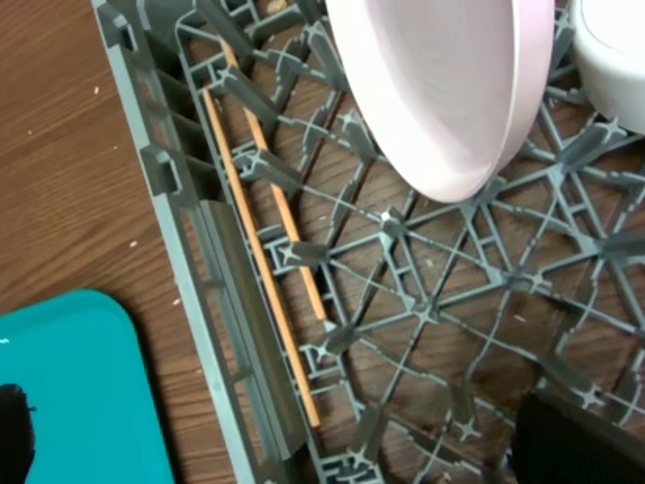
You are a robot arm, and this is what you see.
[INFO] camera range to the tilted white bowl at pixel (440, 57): 24.0 centimeters
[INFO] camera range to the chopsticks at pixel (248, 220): 34.1 centimeters
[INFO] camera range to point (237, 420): 25.5 centimeters
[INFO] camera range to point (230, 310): 29.6 centimeters
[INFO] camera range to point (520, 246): 31.5 centimeters
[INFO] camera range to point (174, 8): 34.7 centimeters
